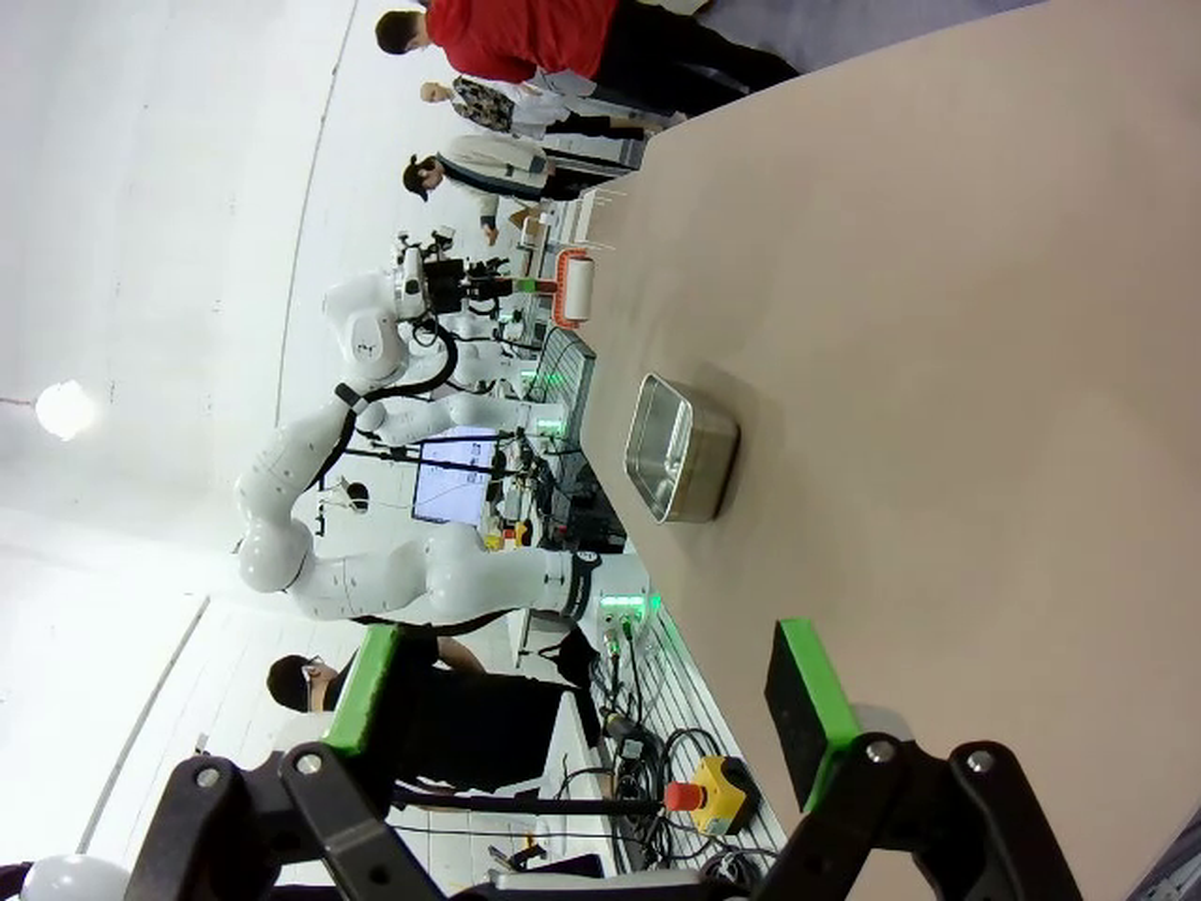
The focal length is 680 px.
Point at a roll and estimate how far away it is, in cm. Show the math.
Position in the image: (577, 286)
Opposite edges: (575, 320), (581, 258)
Size in pixels = sqrt((581 - 575)^2 + (320 - 258)^2) = 62 px
Real size: about 10.4 cm
Depth = focal length * real size / size in pixels = 680 * 10.4 / 62 = 114.1 cm
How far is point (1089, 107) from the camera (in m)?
0.267
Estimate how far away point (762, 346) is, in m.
0.633
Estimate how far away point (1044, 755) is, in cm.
26.2
